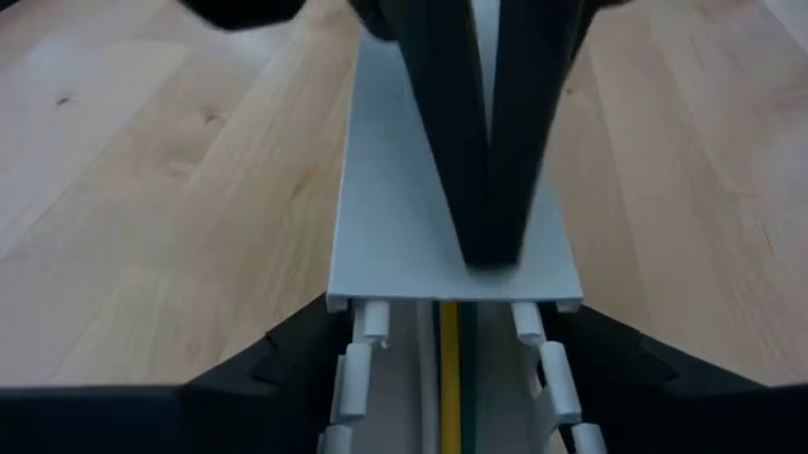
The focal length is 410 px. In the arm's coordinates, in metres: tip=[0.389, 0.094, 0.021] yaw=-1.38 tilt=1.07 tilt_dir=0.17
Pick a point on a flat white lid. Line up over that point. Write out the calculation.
Flat white lid: pixel (404, 189)
Where the gripper would land: (444, 301)
Gap right in the picture ≈ -0.011 m
Gap up in the picture ≈ 0.011 m
Picture right, in the arm's axes = (cos(yaw), sin(yaw)) = (cos(-1.38), sin(-1.38)) = (0.190, -0.982)
Picture up, in the arm's axes = (-sin(yaw), cos(yaw)) = (0.982, 0.190)
Move = gap right × picture right + gap up × picture up = -0.011 × (0.190, -0.982) + 0.011 × (0.982, 0.190) = (0.009, 0.013) m
Target = tip + move = (0.389, 0.094) + (0.009, 0.013) = (0.398, 0.107) m
Distance to move = √(0.009² + 0.013²) = 0.016 m
Lined up already (within 0.02 m)? 0.016 < 0.02, so yes
